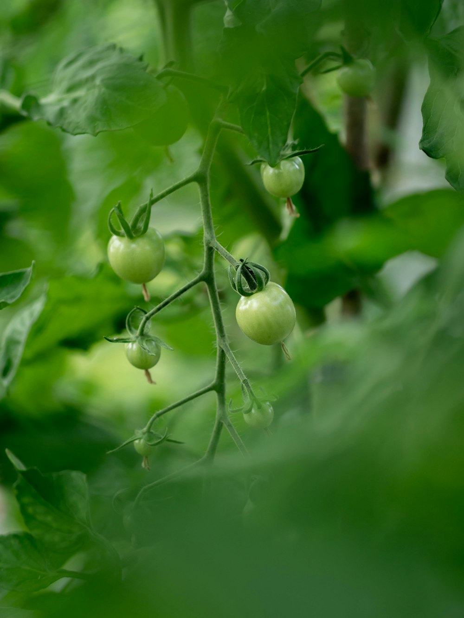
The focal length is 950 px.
distance from camera to the tomato calyx at (146, 443), in cm? Format: JSON -> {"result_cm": 38.2}
Taking depth into account, what's the distance between the tomato calyx at (146, 443) and the branching stem at (215, 307), in cm? Format: JSON -> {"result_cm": 6.6}
What's the as-the-crow-flies distance from the green leaf at (98, 92) to the plant branch at (192, 78), in cm? Format: JSON -> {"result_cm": 4.3}
Tell me the distance from the viewpoint to the green sepal at (288, 153). Answer in cm. Format: JSON -> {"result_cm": 35.2}
Estimate the camera's range to point (318, 188). Answer in cm. Format: JSON -> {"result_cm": 50.6}
Report the depth value at point (422, 521). Answer in cm. Format: JSON -> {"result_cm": 22.0}
Distance of the green leaf at (98, 92) from the lens, in cm? Format: JSON -> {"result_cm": 38.0}
What's the range from the camera to the branching stem at (215, 307), in cm? Format: JSON -> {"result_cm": 36.0}
